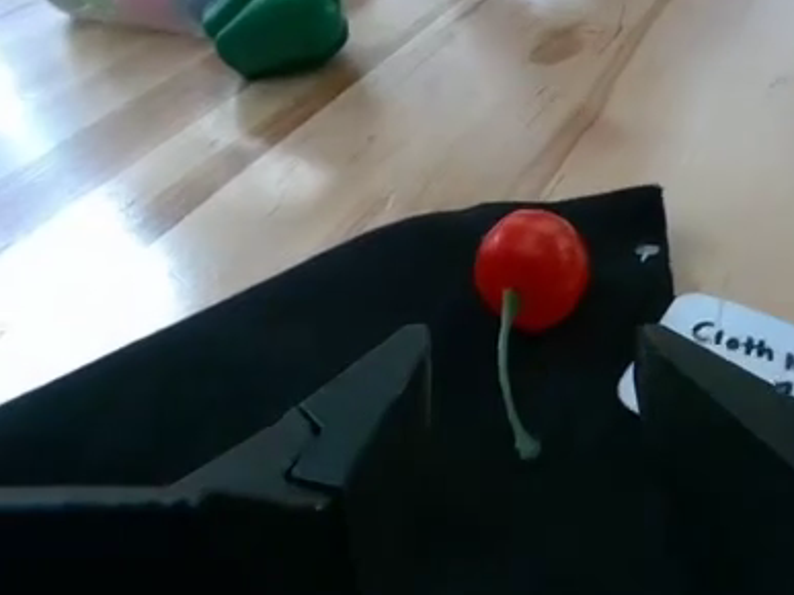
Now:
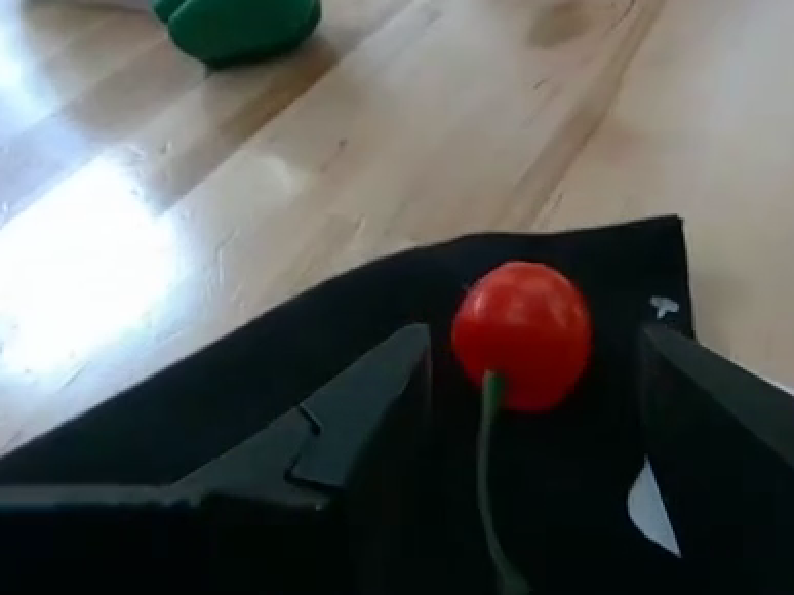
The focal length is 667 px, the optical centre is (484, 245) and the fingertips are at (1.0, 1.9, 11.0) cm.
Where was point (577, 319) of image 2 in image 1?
[578, 256]
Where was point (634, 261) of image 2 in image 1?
[623, 219]
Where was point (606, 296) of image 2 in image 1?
[599, 245]
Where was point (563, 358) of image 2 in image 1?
[566, 283]
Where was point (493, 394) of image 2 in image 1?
[510, 306]
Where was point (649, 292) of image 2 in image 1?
[634, 243]
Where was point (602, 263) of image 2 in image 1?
[596, 222]
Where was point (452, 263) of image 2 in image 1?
[471, 222]
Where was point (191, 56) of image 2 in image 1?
[232, 69]
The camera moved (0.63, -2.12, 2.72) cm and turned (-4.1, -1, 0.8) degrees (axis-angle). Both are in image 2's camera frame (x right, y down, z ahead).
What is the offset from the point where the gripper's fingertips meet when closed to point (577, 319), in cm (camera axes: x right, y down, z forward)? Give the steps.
In image 1: (578, 256)
Lens distortion: small
With the camera's turn undone = (578, 256) rotated by (4.1, 1, -0.8) degrees = (590, 207)
Disparity in y = 207 - 319 = -112 px
Pixels from centre = 207 - 245 = -38 px
Depth = (focal length * move down - pixels from centre * move ahead) / disparity = (667 * (-2.12) - (-38) * 2.72) / (-112) = (-1414.04 - (-103.36)) / (-112) = -1310.68 / (-112) = 11.7 cm
Right of the camera = (x - centre x) * depth / focal length = (577 - 484) * 11.7 / 667 = 1.6 cm
Down from the camera = (y - centre y) * depth / focal length = (319 - 245) * 11.7 / 667 = 1.3 cm
From the fingertips = (right, down, depth) - fingertips = (1.6, 1.3, 11.7) - (1.0, 1.9, 11.0) = (0.6, -0.6, 0.7) cm
Would closing now pinch that exact spot? maybe
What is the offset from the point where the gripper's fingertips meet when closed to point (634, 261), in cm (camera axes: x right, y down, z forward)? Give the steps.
In image 1: (623, 219)
Lens distortion: small
With the camera's turn undone = (623, 219) rotated by (4.1, 1, -0.8) degrees = (635, 169)
Disparity in y = 169 - 261 = -92 px
Pixels from centre = 169 - 245 = -76 px
Depth = (focal length * move down - pixels from centre * move ahead) / disparity = (667 * (-2.12) - (-76) * 2.72) / (-92) = (-1414.04 - (-206.72)) / (-92) = -1207.32 / (-92) = 13.1 cm
Right of the camera = (x - centre x) * depth / focal length = (634 - 484) * 13.1 / 667 = 2.9 cm
Down from the camera = (y - centre y) * depth / focal length = (261 - 245) * 13.1 / 667 = 0.3 cm
From the fingertips = (right, down, depth) - fingertips = (2.9, 0.3, 13.1) - (1.0, 1.9, 11.0) = (1.9, -1.6, 2.1) cm
Would closing now pinch that exact spot? no
